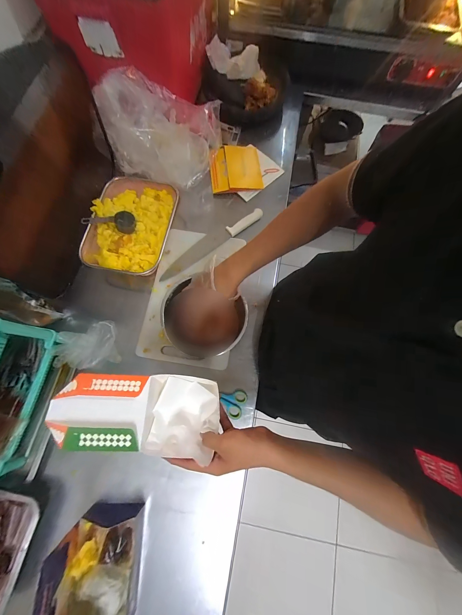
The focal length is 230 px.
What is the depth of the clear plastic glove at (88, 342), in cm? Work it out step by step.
Edge pixels: (56, 354), (119, 355)
Physical size ≈ 14.4 cm
Size in the image = √((119 - 56)² + (355 - 354)²) = 63 px
Distance from the camera = focal length × physical size / size in the image = 230 × 14.4 / 63 = 52.6 cm
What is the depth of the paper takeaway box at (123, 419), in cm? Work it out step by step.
Edge pixels: (49, 405), (221, 424)
Physical size ≈ 27.4 cm
Size in the image = √((221 - 49)² + (424 - 405)²) = 173 px
Distance from the camera = focal length × physical size / size in the image = 230 × 27.4 / 173 = 36.4 cm
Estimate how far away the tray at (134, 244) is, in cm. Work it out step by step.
Edge pixels: (143, 179), (115, 272)
Physical size ≈ 26.6 cm
Size in the image = √((143 - 115)² + (272 - 179)²) = 97 px
Distance from the camera = focal length × physical size / size in the image = 230 × 26.6 / 97 = 63.1 cm
